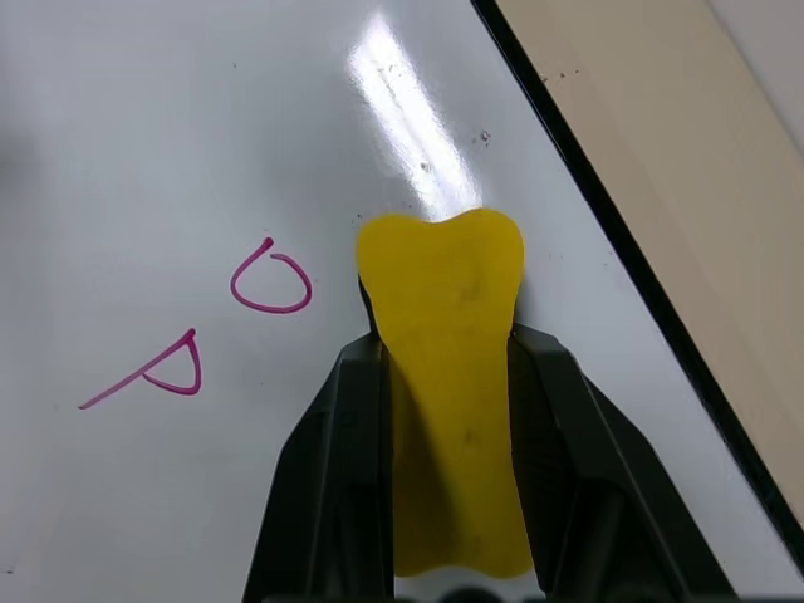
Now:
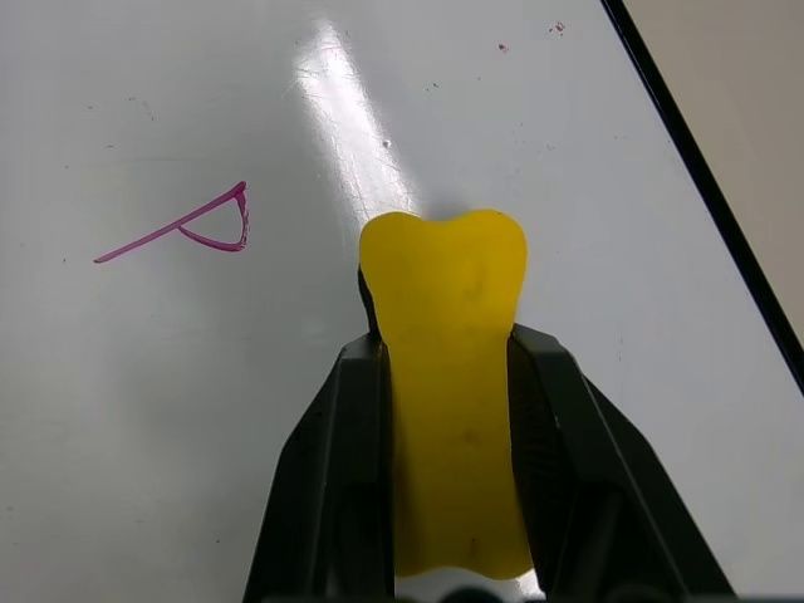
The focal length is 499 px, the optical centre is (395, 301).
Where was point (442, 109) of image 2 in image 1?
hidden
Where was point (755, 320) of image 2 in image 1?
[714, 460]
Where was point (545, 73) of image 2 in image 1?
hidden
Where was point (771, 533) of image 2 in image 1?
out of view
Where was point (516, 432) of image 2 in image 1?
on the gripper
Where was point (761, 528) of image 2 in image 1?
out of view
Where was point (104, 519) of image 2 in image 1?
out of view
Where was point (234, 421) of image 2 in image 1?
[225, 554]
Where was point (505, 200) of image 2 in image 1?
hidden
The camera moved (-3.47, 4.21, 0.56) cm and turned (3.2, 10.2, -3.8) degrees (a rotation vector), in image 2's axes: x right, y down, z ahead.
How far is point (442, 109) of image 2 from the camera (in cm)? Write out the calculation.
Match in image 1: hidden, so can't triangulate
Estimated depth ≈ 11.4 cm
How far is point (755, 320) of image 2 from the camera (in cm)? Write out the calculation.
Match in image 1: (714, 460)
Lens distortion: small
Corrected for the turn = (714, 460) rotated by (-3.2, -10.2, 3.8) degrees = (594, 492)
Parallax in y = 492 - 320 = 172 px
Pixels from centre = 492 - 301 = 191 px
Depth = (focal length · move down - pixels from centre · move ahead) / parallax = (499 · 4.21 - 191 · 0.56) / 172 = (2100.79 - 106.96) / 172 = 1993.83 / 172 = 11.6 cm
